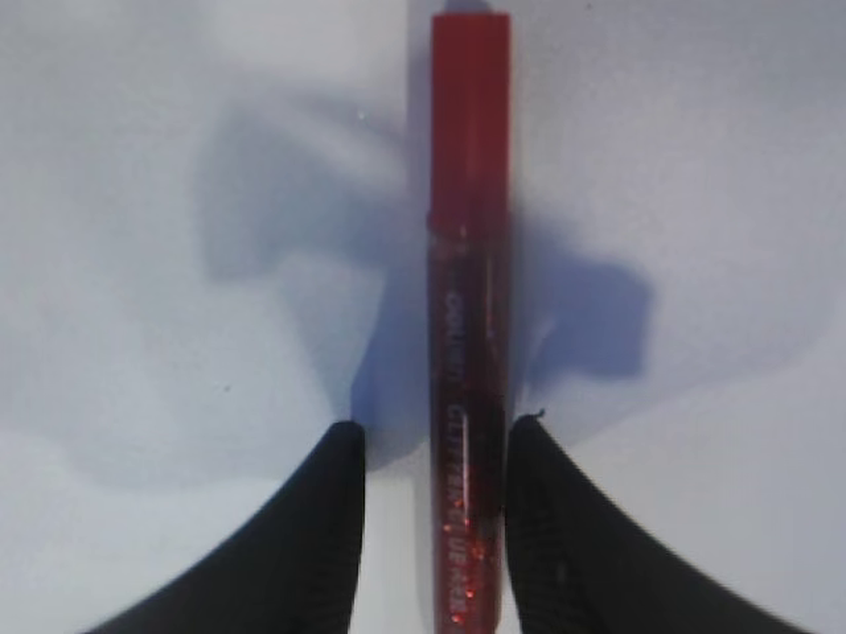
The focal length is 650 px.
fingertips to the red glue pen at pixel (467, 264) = 0.041m
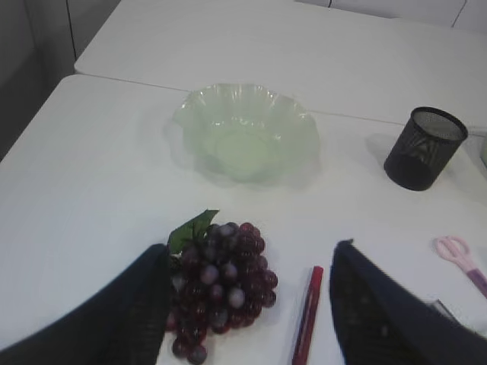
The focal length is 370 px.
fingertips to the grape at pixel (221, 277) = 0.254m
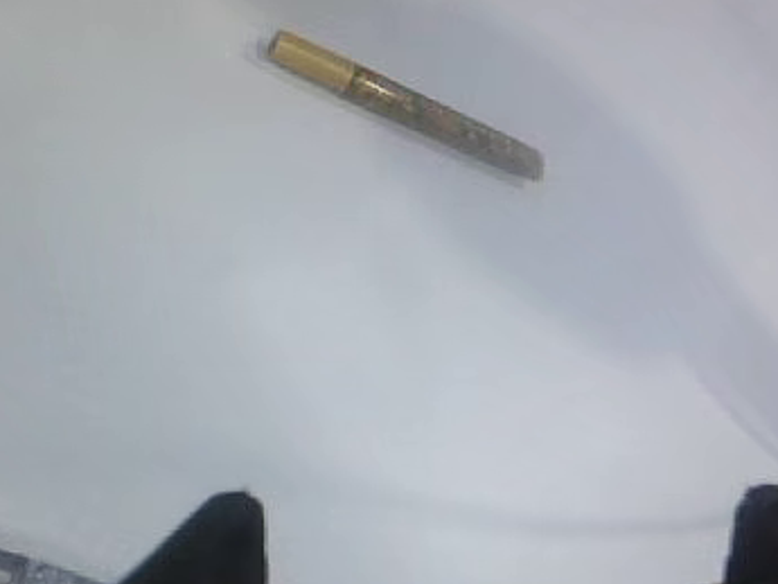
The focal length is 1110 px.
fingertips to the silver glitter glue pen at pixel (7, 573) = 0.219m
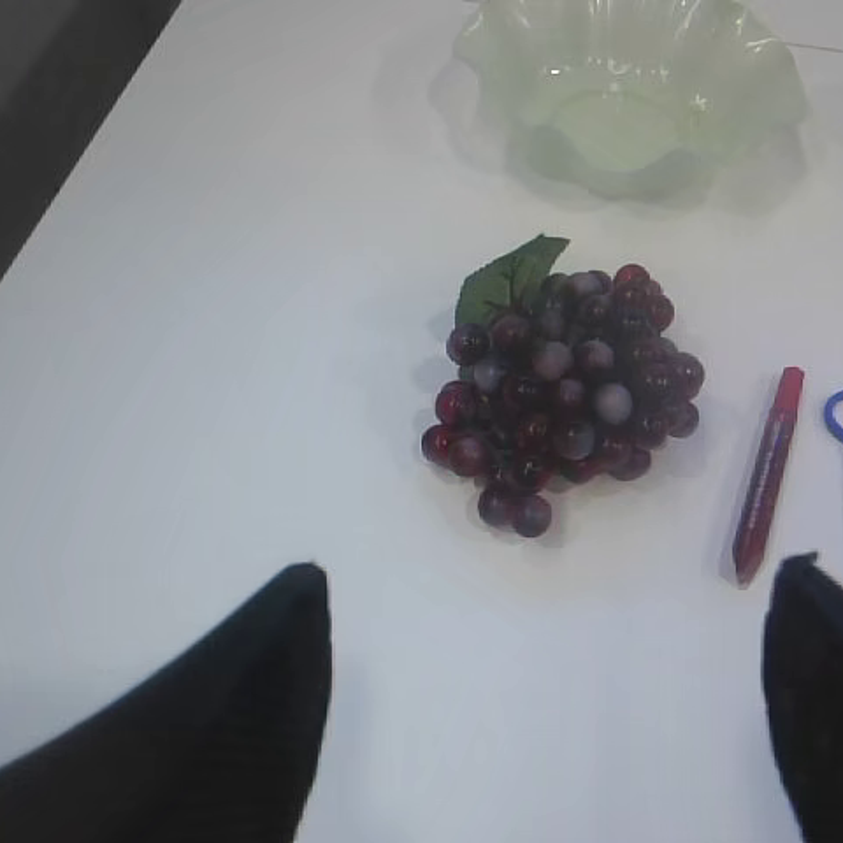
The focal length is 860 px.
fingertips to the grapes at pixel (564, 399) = 0.251m
